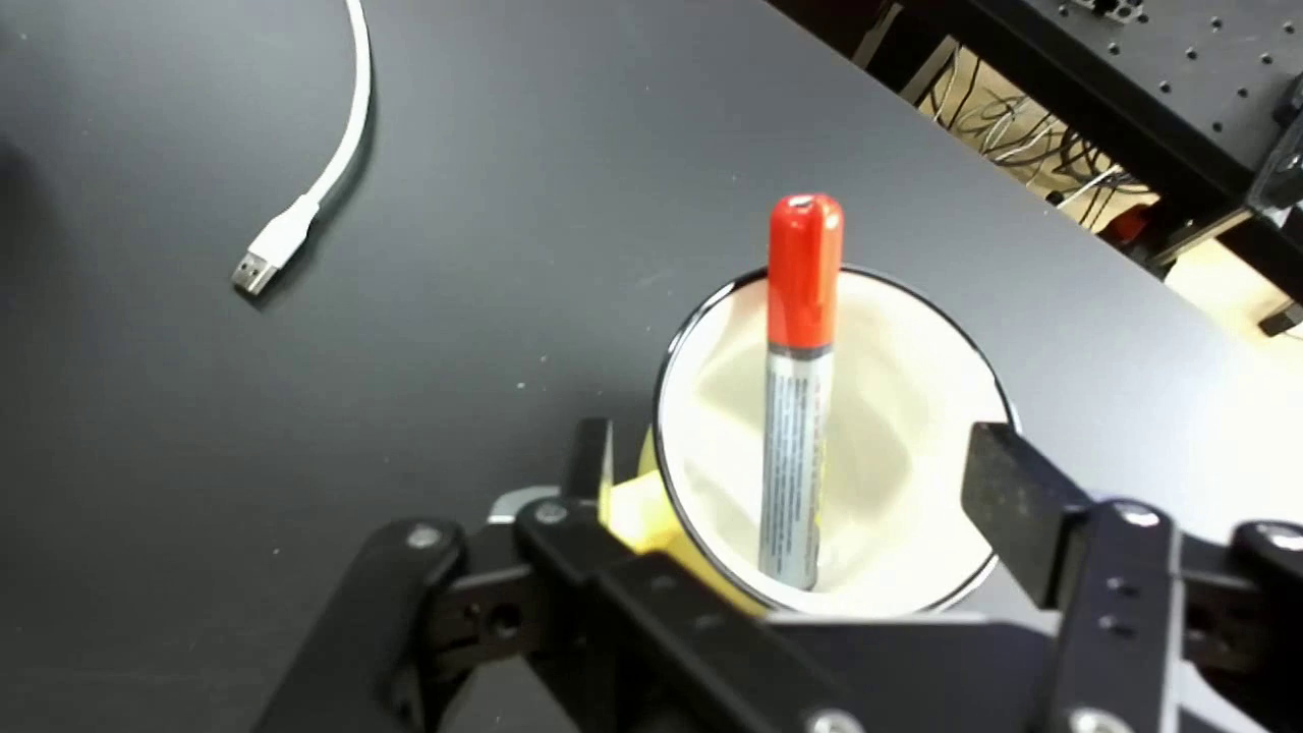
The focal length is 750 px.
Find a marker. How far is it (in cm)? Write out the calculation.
Pixel: (802, 441)
Opposite edges: (767, 390), (830, 393)
Apparent span = √((830 − 767)² + (393 − 390)²) = 63 px
True span ≈ 1.5 cm
Distance from the camera = focal length × true span / apparent span = 750 × 1.5 / 63 = 17.9 cm
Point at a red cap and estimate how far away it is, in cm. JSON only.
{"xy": [794, 337], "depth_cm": 17.0}
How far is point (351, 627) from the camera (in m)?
0.092
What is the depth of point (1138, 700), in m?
0.073
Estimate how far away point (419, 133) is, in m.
0.299
